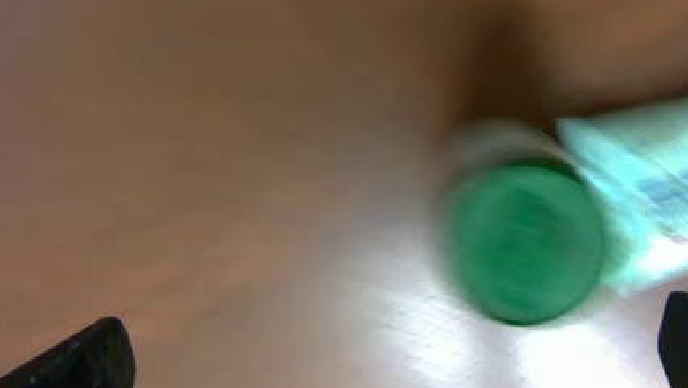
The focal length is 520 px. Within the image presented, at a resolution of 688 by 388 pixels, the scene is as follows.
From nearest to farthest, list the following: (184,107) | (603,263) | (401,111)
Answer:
(603,263), (401,111), (184,107)

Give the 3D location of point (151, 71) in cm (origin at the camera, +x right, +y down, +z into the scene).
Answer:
(-10.0, -6.5, 27.8)

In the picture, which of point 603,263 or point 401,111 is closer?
point 603,263

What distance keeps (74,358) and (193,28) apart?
0.708 ft

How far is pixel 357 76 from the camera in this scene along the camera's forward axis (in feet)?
0.847

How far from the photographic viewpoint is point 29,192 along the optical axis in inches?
12.59

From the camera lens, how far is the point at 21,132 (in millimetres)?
306

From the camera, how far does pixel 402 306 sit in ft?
0.988

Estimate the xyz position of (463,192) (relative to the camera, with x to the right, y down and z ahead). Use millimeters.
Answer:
(44, -1, 189)

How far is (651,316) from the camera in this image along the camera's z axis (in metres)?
0.274

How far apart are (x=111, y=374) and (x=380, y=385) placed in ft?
0.837

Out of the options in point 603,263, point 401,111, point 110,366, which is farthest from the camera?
point 401,111

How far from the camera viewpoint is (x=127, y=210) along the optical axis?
1.024 ft

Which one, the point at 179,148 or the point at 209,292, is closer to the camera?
the point at 179,148

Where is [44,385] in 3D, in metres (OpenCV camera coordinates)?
(-0.041, 0.026, 0.076)

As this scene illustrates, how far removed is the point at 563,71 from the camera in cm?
23.8

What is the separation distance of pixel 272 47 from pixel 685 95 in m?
0.201

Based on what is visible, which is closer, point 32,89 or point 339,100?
point 339,100

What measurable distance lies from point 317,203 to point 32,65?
0.562 feet

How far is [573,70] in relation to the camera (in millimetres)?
237

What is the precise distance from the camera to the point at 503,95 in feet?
0.813

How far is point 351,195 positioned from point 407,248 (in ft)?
0.140

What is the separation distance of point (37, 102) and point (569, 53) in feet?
0.928
